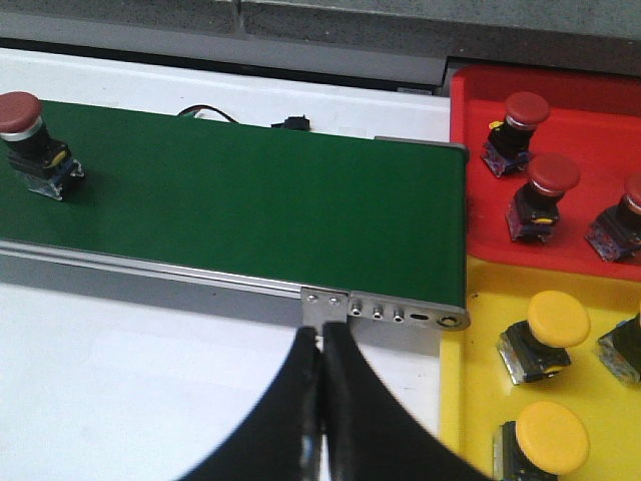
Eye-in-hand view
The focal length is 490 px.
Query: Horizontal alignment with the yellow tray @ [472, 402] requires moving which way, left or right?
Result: right
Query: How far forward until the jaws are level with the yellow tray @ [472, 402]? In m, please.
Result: 0.188
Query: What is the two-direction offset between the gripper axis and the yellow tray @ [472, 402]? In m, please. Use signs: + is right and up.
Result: [0.105, -0.166]
